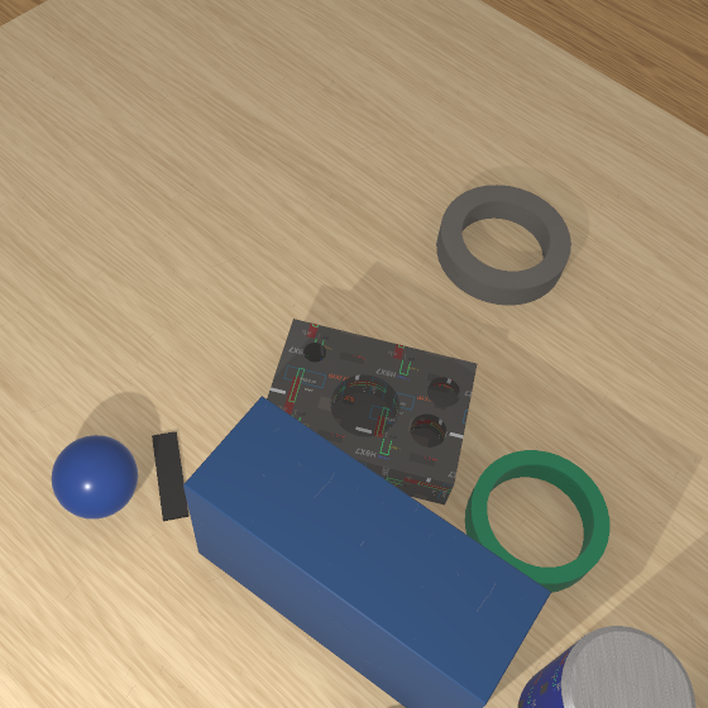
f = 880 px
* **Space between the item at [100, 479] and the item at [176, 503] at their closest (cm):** 1.8
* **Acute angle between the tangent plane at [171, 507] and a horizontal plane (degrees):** 0
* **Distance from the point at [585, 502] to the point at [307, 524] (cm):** 23.5
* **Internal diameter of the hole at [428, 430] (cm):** 2.6
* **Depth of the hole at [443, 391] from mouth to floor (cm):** 1.1
